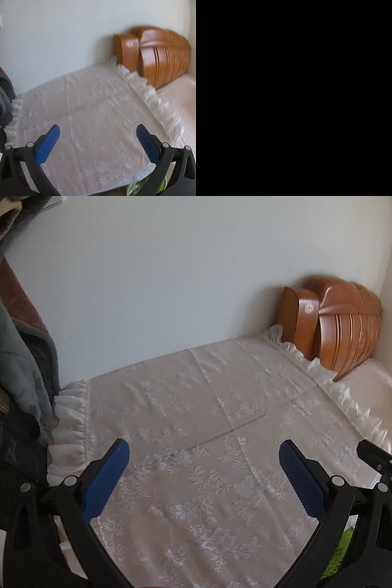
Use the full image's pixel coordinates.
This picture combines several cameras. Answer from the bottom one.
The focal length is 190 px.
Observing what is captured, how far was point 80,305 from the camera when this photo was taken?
338 millimetres

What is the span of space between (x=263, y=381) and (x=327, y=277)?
568 millimetres

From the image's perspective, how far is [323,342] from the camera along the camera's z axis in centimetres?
56.9

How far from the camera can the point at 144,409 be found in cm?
38.1

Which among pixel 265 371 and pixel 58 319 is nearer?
pixel 58 319

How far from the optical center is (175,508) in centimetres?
24.6

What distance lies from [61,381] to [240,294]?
573 mm

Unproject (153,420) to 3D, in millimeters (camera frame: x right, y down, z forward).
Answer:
(-85, 55, 362)

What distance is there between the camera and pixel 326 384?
42.3 centimetres

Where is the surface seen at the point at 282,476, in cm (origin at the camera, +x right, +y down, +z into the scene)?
(15.0, 14.9, 27.5)

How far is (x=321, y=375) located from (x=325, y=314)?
0.951 feet

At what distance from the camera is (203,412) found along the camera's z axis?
0.38m

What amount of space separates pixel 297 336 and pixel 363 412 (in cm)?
32.3

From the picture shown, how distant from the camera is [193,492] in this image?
0.871ft

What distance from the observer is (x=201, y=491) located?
0.27 meters

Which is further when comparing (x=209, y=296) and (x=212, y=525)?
(x=209, y=296)
